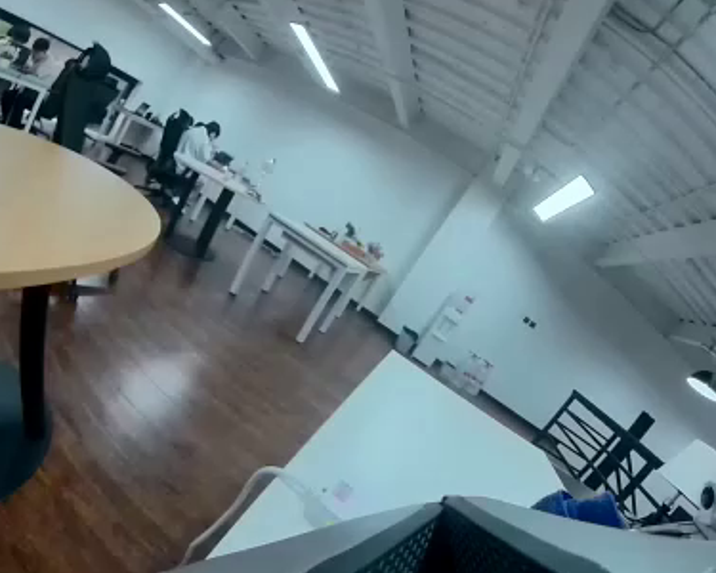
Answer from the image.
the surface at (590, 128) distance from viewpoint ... 1.957 m.
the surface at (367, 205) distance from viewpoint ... 4.140 m.
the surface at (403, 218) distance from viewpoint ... 4.024 m.
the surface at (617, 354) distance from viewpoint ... 3.138 m.
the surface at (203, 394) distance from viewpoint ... 1.269 m.
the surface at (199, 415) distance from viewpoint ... 1.144 m.
